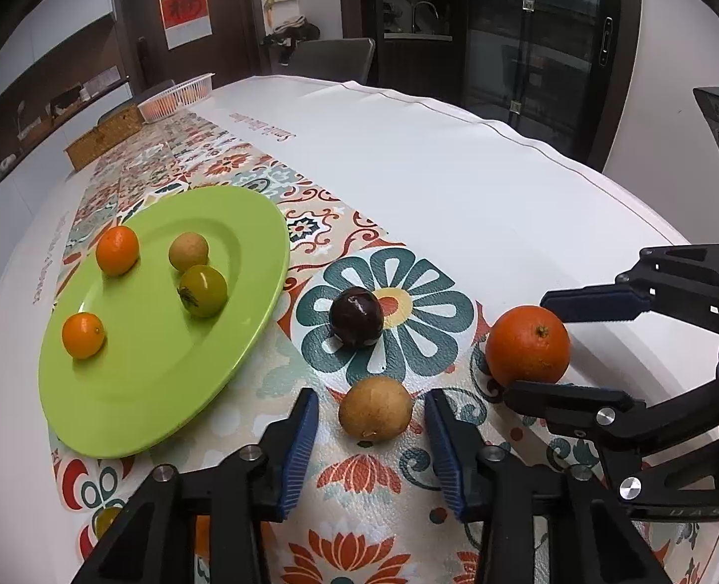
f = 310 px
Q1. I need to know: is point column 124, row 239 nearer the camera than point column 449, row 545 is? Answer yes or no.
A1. No.

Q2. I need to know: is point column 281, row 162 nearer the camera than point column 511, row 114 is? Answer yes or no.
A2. Yes.

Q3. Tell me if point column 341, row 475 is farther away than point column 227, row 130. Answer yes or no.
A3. No.

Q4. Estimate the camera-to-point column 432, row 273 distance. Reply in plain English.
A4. That's 178 millimeters.

